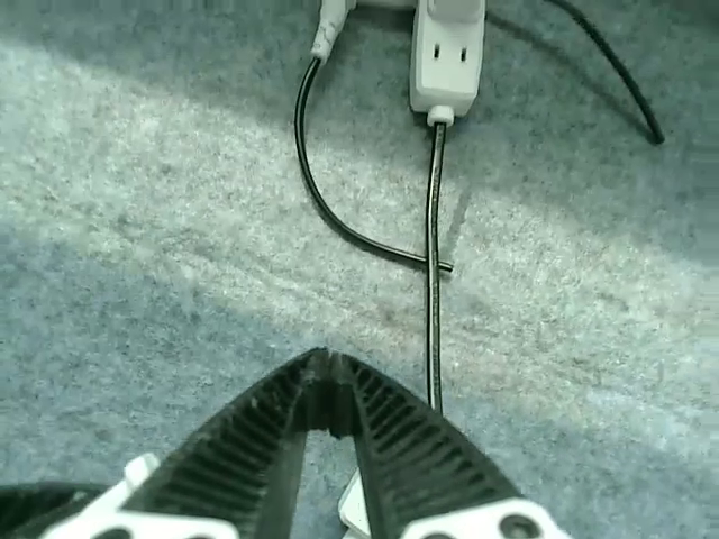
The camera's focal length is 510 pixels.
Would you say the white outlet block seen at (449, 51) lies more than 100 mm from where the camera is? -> Yes
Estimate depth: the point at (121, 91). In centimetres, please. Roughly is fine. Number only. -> 22
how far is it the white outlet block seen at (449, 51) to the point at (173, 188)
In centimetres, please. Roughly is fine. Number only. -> 13
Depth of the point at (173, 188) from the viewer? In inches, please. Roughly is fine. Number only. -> 8
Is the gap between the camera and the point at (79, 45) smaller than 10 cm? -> No
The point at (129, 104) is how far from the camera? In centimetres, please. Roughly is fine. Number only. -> 22
